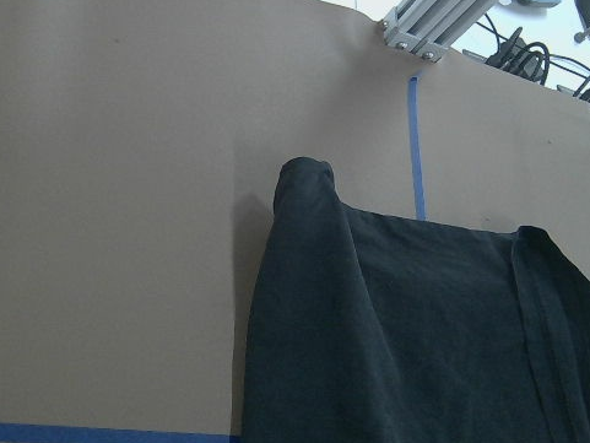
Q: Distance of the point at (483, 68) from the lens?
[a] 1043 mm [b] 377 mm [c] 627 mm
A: c
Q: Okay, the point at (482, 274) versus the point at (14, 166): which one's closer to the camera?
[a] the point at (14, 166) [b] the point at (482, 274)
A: a
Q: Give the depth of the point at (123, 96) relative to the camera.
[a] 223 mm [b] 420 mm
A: b
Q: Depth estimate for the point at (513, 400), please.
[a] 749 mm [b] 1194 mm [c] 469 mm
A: c
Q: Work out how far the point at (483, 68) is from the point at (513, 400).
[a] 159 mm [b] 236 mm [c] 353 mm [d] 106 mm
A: c
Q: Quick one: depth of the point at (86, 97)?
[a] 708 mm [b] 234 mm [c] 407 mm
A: c
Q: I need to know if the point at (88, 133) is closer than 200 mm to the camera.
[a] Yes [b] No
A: b
